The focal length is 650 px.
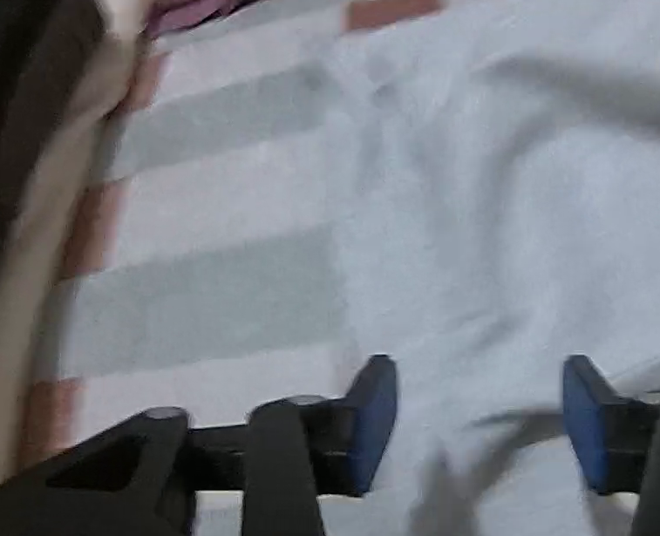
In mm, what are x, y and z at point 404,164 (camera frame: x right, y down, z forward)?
(37, -52, 326)

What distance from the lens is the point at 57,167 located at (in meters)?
0.360

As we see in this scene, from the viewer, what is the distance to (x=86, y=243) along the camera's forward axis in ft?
1.196

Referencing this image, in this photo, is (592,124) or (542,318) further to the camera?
(592,124)

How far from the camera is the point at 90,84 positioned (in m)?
0.400

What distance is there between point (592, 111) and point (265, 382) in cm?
20.8

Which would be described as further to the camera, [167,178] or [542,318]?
[167,178]

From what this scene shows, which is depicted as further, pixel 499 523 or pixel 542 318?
pixel 542 318

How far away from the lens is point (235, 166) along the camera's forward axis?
363 millimetres

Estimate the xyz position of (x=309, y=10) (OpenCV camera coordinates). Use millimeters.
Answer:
(-20, -181, 441)

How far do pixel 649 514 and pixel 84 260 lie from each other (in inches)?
13.57

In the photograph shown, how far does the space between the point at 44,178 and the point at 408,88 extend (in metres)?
0.215

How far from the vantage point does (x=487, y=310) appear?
265 mm

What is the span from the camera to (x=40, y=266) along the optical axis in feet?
1.090

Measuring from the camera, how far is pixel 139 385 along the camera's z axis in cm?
29.7

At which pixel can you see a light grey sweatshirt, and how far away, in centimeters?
(554, 205), 28.4 centimeters

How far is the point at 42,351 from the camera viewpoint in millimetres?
328

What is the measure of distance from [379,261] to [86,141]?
0.728 ft
